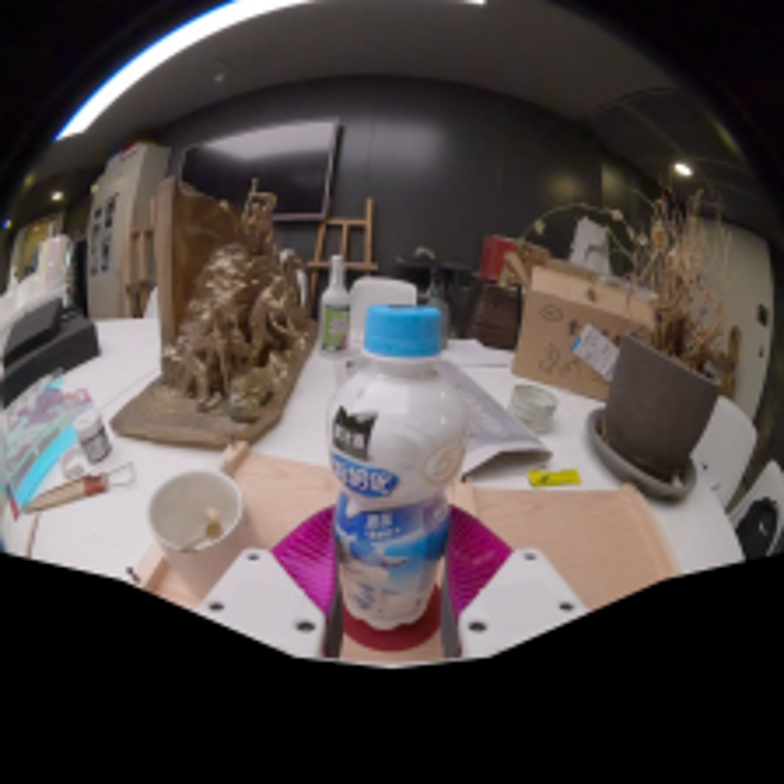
**Question:** A tray lid slides in from the camera's right side. Which is hidden first: the white plastic bottle at pixel (397, 474) or the wooden model?
**Answer:** the white plastic bottle

**Question:** Suppose someone insists the wooden model is not closer to the camera than the white plastic bottle at pixel (397, 474). Are they wrong or right?
**Answer:** right

**Question:** Suppose the robot wants the wooden model to leave its view as fast as possible. Should it rotate the camera right or left?
**Answer:** right

